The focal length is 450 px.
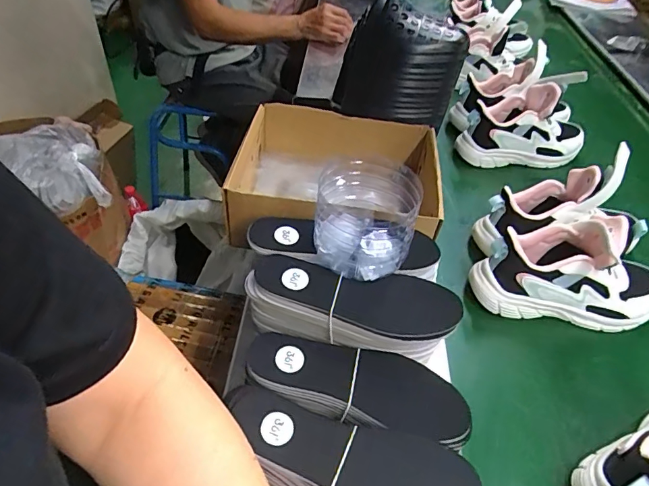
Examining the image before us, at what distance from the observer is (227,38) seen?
1085mm

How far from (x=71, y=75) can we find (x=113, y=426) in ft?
5.758

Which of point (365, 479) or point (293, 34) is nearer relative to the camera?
point (365, 479)

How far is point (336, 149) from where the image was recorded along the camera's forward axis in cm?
68.7

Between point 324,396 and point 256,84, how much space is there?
992 millimetres

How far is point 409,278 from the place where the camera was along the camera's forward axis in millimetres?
483

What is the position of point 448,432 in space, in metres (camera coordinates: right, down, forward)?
(0.109, 0.165, 0.401)

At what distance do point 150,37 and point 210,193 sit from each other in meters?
0.718

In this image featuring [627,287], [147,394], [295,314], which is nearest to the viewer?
[147,394]

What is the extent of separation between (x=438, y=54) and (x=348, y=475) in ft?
1.782

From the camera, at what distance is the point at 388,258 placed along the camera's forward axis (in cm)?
47.5

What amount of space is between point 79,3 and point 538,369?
1.801 metres

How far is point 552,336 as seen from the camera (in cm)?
59.3

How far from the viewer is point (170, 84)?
1248mm

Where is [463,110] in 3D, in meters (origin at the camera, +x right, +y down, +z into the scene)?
(0.274, -0.262, 0.881)

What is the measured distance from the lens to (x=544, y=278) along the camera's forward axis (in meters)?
0.548

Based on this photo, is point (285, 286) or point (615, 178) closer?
point (285, 286)

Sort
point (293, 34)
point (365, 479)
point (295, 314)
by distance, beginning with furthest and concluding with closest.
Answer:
point (293, 34)
point (295, 314)
point (365, 479)

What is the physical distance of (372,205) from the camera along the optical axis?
0.521 m

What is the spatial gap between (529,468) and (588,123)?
2.470 ft

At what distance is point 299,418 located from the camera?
1.317 feet

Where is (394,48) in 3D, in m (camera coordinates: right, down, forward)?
(0.106, -0.295, 0.670)

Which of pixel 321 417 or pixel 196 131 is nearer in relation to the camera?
pixel 321 417
